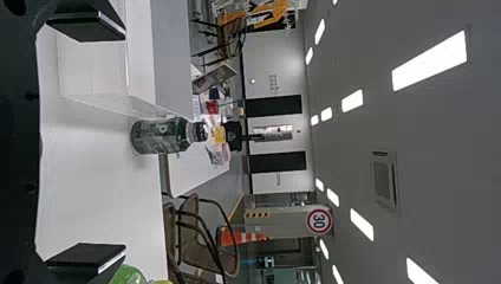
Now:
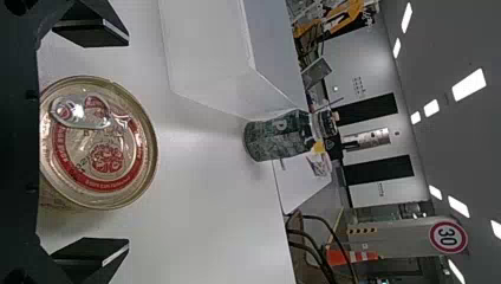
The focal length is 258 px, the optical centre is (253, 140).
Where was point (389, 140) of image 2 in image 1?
[291, 136]
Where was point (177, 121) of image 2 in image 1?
[64, 121]
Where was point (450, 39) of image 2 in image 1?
[346, 60]
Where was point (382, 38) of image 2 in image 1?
[299, 43]
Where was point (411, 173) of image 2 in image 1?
[304, 167]
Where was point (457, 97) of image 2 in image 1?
[344, 109]
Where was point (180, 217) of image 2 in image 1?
[57, 198]
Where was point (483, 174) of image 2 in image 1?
[352, 173]
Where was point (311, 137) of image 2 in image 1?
[185, 140]
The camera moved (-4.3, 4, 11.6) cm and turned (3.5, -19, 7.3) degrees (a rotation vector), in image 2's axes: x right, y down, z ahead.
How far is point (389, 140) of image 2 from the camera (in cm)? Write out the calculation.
In image 1: (291, 136)
Lens distortion: small
With the camera's turn undone = (291, 136) rotated by (-3.5, 19, -7.3) degrees = (387, 141)
Parallax in x = 387 - 389 = -2 px, too small to triangulate
Depth by eye ≈ 663.1 cm
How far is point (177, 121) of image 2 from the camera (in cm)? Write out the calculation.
In image 1: (64, 121)
Lens distortion: small
With the camera's turn undone = (64, 121) rotated by (-3.5, 19, -7.3) degrees = (173, 154)
Parallax in y = 154 - 121 = 33 px
Pixels from centre = 154 - 140 = 14 px
Depth = (focal length · move down - pixels from centre · move ahead) / parallax = (258 · 4 - 14 · 11.6) / 33 = (1032 - 162.4) / 33 = 869.6 / 33 = 26.4 cm
